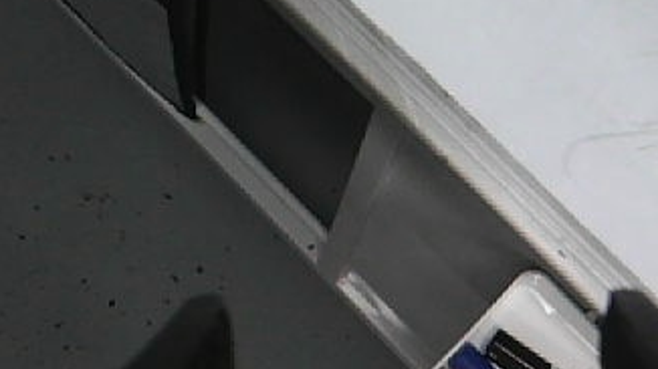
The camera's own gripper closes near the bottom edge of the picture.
To center the gripper on the marker at (467, 361), go left or right?
right
Looking at this photo, what's the depth of the marker at (467, 361)?
around 479 mm
